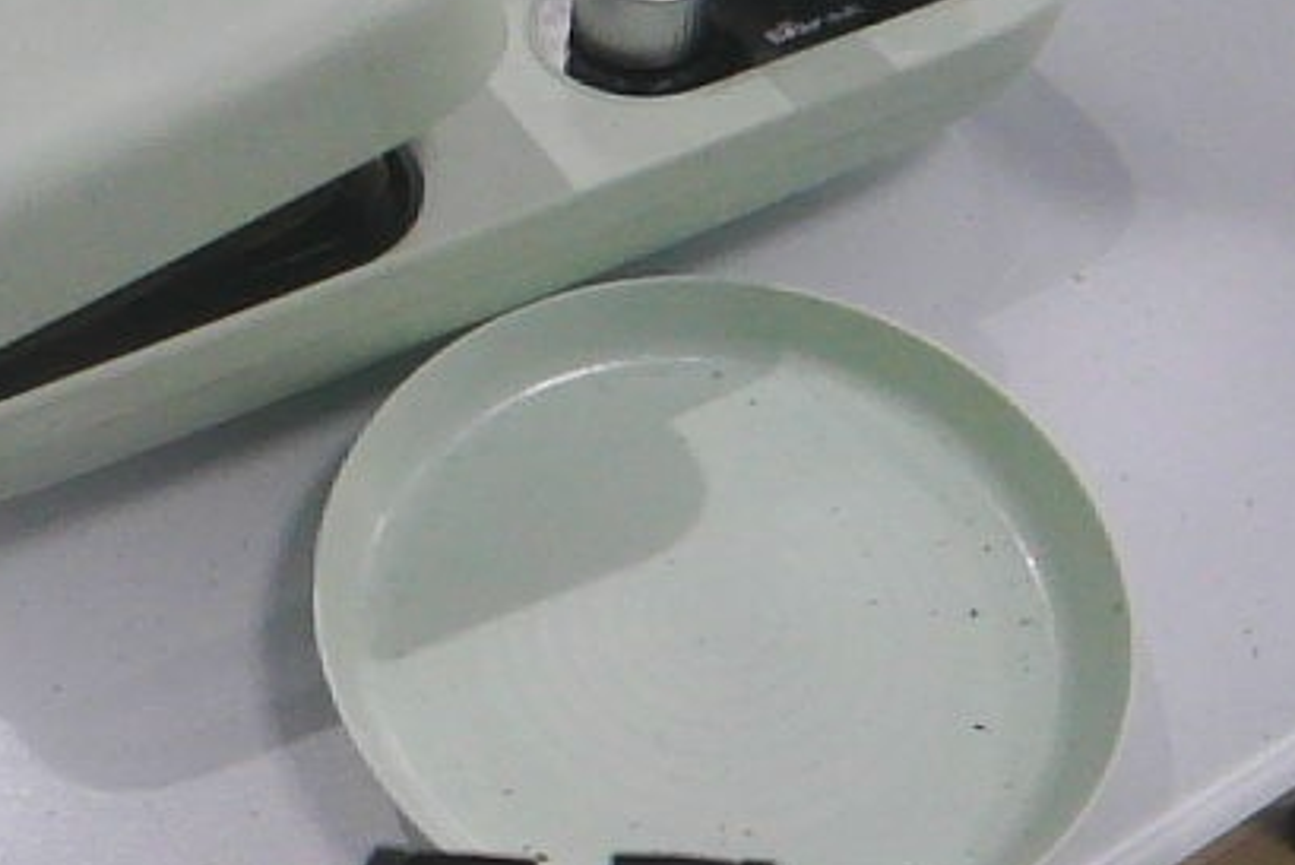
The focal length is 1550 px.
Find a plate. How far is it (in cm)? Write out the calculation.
Position in the image: (694, 565)
Edges: (318, 563), (1129, 664)
Span in the image = sqrt((1129 - 318)^2 + (664 - 563)^2) = 817 px
True span ≈ 18.2 cm
Distance from the camera = focal length * true span / span in the image = 1550 * 18.2 / 817 = 34.5 cm
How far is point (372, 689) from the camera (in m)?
0.343
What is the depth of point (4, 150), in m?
0.287
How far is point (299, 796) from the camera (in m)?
0.336
